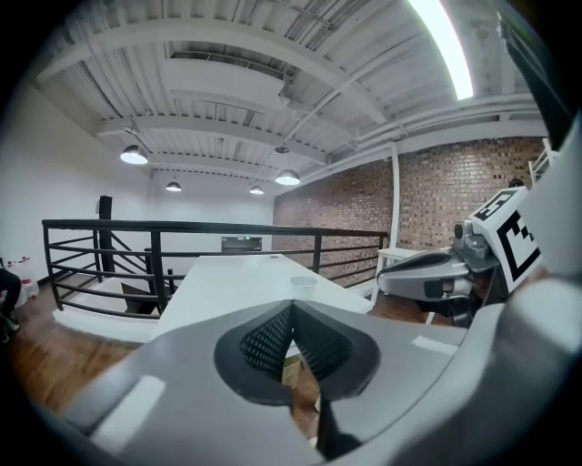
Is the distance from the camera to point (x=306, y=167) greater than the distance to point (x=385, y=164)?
Yep.
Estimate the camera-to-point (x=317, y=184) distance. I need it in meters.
Approximately 4.0m.
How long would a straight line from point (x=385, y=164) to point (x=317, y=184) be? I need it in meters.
Approximately 2.0m.
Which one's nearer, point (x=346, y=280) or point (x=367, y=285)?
Point (x=367, y=285).
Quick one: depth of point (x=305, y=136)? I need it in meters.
Approximately 2.8m.
